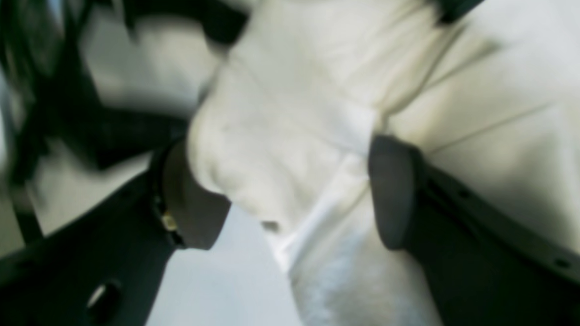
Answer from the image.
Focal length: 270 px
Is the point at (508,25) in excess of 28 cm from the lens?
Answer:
No.
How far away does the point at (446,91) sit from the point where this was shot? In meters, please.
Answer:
About 0.112 m.
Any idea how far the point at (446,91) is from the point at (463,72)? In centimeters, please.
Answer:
About 1.0 cm.
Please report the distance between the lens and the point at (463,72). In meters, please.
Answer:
About 0.111 m.
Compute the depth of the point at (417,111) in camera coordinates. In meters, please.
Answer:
About 0.114 m.
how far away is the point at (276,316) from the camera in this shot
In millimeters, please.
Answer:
About 153 mm.
